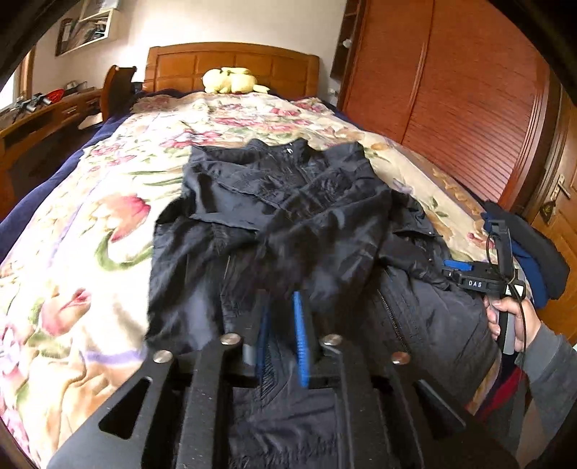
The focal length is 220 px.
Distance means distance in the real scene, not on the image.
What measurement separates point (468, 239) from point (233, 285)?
0.570 m

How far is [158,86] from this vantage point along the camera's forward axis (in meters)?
1.181

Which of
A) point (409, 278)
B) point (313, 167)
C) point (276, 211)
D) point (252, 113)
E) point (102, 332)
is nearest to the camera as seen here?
point (102, 332)

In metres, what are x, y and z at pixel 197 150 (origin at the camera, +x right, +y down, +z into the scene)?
(-0.184, -0.192, 0.419)

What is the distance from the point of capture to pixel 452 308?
22.3 cm

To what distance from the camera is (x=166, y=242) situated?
242 millimetres

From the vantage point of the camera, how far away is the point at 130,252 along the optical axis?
0.246 meters

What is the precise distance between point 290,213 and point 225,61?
5.547ft

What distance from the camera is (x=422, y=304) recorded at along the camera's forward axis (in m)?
0.228

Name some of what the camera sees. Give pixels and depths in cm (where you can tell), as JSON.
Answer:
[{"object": "sleeve", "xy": [317, 231], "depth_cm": 30.5}, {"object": "floral bedspread", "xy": [72, 231]}]

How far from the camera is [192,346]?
0.166 metres

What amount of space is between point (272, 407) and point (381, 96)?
1.512 meters

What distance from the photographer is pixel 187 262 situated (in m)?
0.235

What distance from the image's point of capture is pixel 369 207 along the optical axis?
0.348 meters

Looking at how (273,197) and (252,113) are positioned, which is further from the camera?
(252,113)

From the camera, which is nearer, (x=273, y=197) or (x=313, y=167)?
(x=273, y=197)

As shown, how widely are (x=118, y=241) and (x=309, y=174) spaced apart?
401 mm

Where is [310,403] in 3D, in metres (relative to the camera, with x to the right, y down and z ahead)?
(0.019, 0.118, 0.130)
